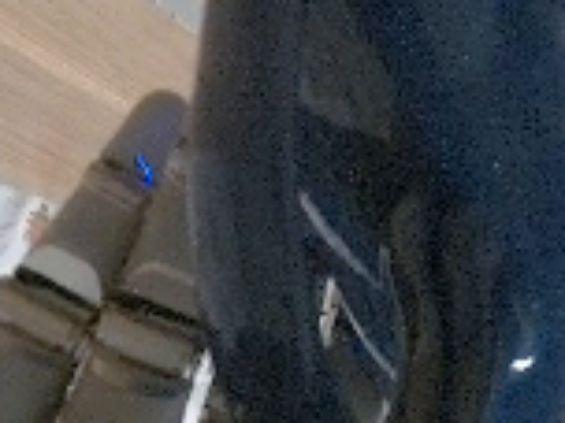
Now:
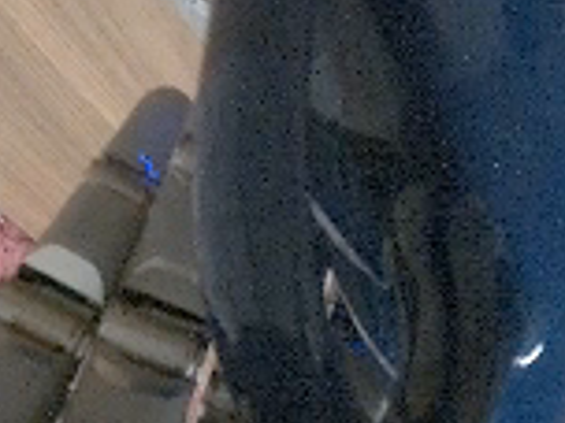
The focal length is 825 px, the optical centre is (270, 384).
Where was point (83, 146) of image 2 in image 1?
out of view
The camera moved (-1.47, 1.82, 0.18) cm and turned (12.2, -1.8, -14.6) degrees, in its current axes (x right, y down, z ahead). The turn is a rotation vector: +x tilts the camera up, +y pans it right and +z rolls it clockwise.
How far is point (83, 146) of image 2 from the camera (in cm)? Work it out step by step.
Match in image 1: out of view, so can't triangulate
Depth by eye ~ 41.3 cm
